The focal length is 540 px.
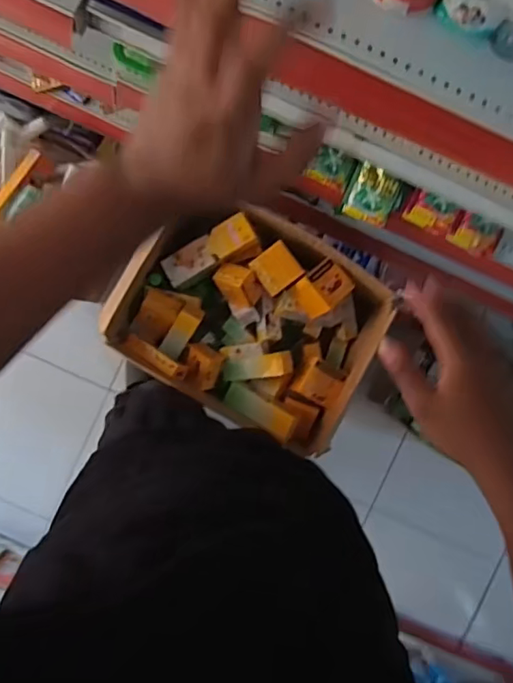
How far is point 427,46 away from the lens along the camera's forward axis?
47.1 cm

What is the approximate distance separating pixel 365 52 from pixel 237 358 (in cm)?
57.7

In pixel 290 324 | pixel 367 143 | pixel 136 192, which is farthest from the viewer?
pixel 290 324

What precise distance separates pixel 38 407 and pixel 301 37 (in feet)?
3.987

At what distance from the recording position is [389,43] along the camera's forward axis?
47.2cm

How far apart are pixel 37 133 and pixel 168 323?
0.503 meters

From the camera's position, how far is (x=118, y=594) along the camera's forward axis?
451mm

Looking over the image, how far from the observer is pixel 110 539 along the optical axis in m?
0.458

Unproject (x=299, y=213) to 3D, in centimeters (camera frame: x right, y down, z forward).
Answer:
(8.4, -24.7, 105.1)

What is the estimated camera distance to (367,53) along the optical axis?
1.563 feet

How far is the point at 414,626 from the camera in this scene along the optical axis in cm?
148.0

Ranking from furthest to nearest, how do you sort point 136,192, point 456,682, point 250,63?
point 456,682
point 136,192
point 250,63

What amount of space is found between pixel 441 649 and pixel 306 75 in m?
1.483

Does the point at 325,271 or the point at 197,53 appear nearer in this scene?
the point at 197,53

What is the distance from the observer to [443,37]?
0.470 m

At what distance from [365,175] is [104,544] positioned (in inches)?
24.26

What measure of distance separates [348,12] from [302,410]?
665 millimetres

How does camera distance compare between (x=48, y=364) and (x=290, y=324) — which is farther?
(x=48, y=364)

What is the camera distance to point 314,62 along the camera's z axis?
47.9 cm

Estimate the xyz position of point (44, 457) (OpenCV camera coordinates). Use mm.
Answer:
(-557, 306, 1431)

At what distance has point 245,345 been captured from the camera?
96.6 centimetres

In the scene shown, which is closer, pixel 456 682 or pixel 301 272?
pixel 301 272

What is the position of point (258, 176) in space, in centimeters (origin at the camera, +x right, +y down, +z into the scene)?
(0.1, -10.3, 33.8)
